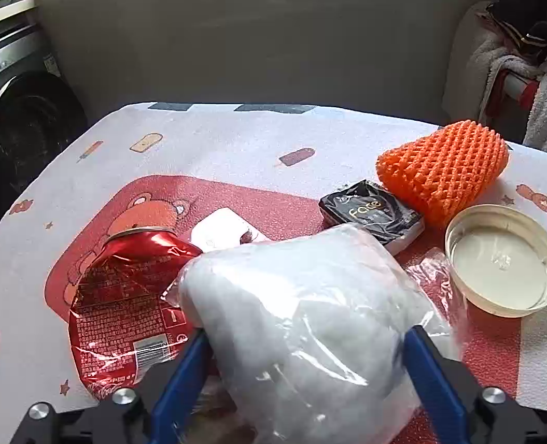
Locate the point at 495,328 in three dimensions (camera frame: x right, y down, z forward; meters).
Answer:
(0.129, 0.060, 0.146)

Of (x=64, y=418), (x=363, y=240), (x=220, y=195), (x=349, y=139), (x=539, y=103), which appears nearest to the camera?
(x=64, y=418)

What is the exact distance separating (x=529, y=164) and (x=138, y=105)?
60.0cm

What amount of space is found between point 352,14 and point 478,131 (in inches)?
32.58

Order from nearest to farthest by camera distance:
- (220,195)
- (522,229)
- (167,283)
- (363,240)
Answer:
(363,240) < (167,283) < (522,229) < (220,195)

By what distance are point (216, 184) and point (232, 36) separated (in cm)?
80.9

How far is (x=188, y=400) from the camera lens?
8.6cm

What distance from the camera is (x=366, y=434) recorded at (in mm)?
84

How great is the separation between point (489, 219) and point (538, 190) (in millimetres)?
92

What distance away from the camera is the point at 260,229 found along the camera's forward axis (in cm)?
24.1

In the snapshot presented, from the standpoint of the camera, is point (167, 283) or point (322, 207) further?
point (322, 207)

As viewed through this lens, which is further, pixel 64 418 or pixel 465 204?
pixel 465 204

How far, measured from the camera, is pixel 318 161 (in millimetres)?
294

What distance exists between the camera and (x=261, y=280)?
109 mm

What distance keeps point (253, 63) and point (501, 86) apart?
750mm

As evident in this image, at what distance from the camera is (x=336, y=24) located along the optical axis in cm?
84.7

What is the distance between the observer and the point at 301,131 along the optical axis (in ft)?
1.123

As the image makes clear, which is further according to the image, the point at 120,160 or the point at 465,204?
the point at 120,160

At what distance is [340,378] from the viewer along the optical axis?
8.5 centimetres

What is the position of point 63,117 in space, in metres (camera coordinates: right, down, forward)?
(-0.691, -0.352, 0.839)

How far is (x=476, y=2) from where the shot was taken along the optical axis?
0.700 meters

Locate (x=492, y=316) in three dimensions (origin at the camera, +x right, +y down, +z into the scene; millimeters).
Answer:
(130, 55, 151)
